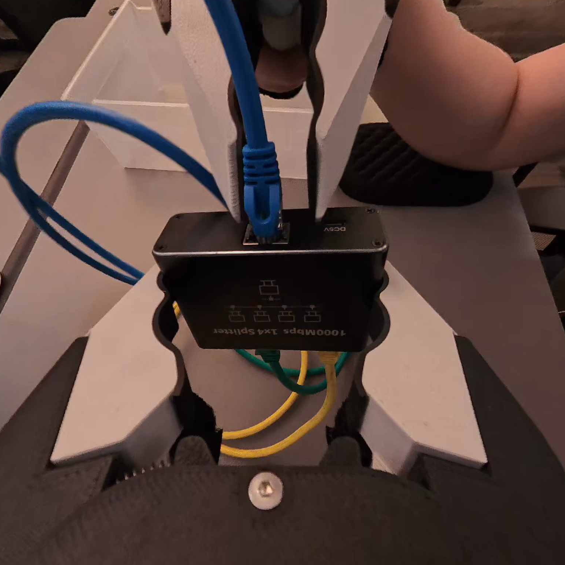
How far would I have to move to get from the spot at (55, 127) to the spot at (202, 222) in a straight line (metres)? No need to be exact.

0.49

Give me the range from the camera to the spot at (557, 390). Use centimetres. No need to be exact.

27

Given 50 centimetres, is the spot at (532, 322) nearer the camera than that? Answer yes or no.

Yes.

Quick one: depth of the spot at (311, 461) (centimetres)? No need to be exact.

25

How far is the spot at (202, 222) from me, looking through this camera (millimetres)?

117

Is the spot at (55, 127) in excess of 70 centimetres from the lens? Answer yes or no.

No.

